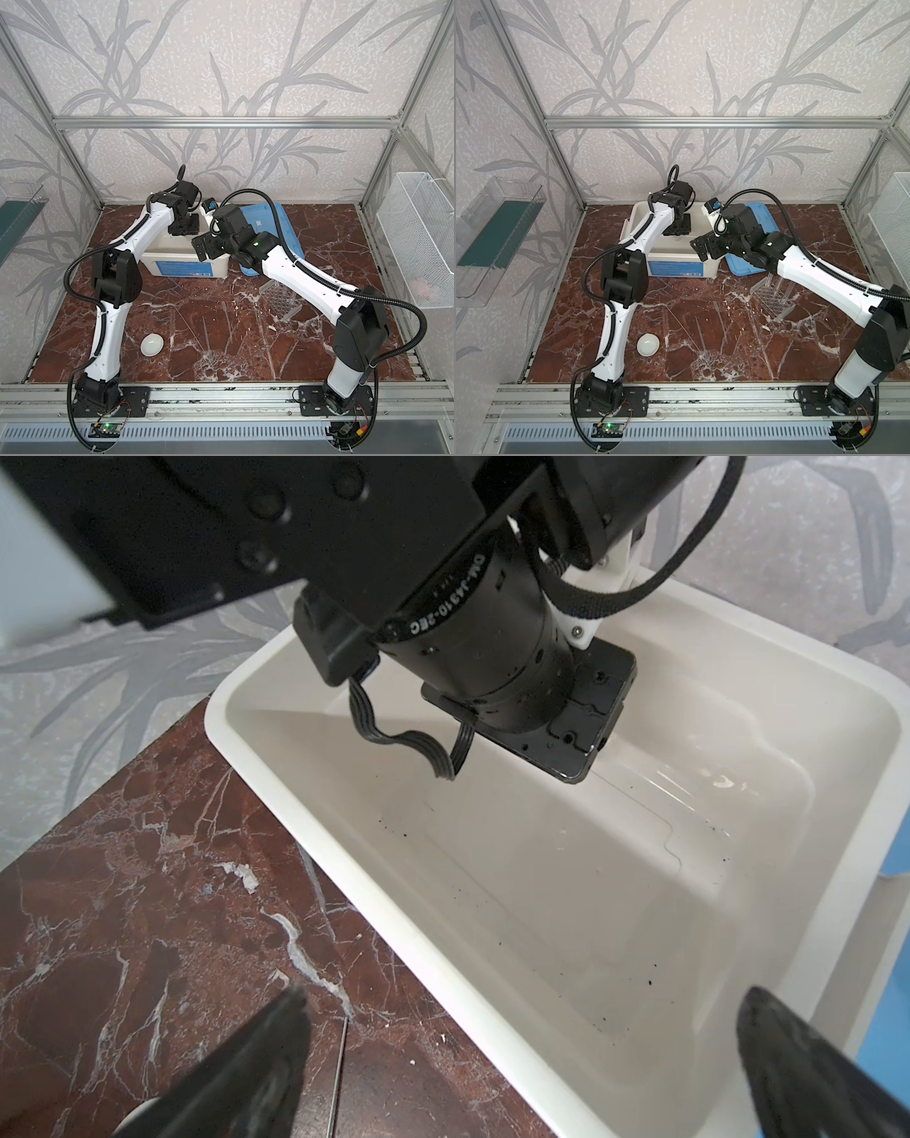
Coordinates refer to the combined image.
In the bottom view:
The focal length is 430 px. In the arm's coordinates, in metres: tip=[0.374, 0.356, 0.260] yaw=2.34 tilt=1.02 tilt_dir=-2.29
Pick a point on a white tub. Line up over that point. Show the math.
White tub: pixel (814, 650)
Going straight down, the gripper lands at: (563, 1028)
Offset right in the image ≈ 0.145 m
Offset up in the image ≈ 0.151 m
Image right, in the arm's axes = (cos(yaw), sin(yaw)) = (cos(2.34), sin(2.34)) = (-0.696, 0.718)
Image up, in the arm's axes = (-sin(yaw), cos(yaw)) = (-0.718, -0.696)
Move = offset right * image right + offset up * image up = 0.145 * (-0.696, 0.718) + 0.151 * (-0.718, -0.696) = (-0.209, -0.001) m
Goal = tip + move = (0.374, 0.356) + (-0.209, -0.001) = (0.165, 0.355) m
Length of the move = sqrt((-0.209)^2 + (-0.001)^2) = 0.209 m
Lined up before moving (within 0.02 m)? 0.209 >= 0.02, so no
